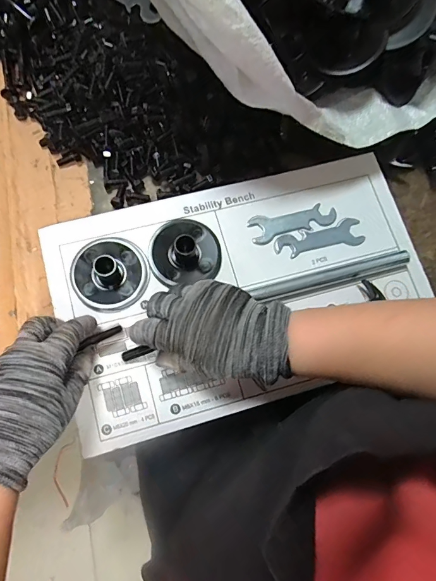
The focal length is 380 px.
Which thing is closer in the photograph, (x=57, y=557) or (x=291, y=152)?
(x=291, y=152)

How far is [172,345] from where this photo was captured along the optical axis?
0.959 feet

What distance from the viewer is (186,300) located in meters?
0.301

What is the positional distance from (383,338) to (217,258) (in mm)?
176

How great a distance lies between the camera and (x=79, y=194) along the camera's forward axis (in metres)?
0.405

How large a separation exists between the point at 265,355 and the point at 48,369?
16.0 cm

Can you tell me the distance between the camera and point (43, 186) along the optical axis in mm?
404

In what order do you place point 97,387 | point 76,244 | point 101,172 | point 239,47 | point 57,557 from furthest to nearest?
point 57,557
point 101,172
point 76,244
point 97,387
point 239,47

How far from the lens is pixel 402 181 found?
0.452 meters

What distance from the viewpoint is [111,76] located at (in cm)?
39.3

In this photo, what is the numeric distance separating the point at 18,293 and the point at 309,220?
306mm

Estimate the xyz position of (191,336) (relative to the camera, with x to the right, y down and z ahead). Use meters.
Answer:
(-0.021, 0.035, 0.288)

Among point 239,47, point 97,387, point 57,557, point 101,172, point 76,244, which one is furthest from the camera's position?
point 57,557

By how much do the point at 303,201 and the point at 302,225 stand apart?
3.0 cm

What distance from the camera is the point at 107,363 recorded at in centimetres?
34.7

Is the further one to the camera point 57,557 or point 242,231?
point 57,557

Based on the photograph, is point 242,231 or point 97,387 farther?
point 242,231

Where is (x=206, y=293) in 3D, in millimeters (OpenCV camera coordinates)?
(-9, 3, 304)

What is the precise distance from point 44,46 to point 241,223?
0.282 metres

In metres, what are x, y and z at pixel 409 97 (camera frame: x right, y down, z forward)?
(0.196, -0.197, 0.409)

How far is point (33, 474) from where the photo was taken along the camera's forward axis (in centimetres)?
95.8

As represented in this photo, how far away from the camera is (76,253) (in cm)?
37.1

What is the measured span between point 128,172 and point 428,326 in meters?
0.315
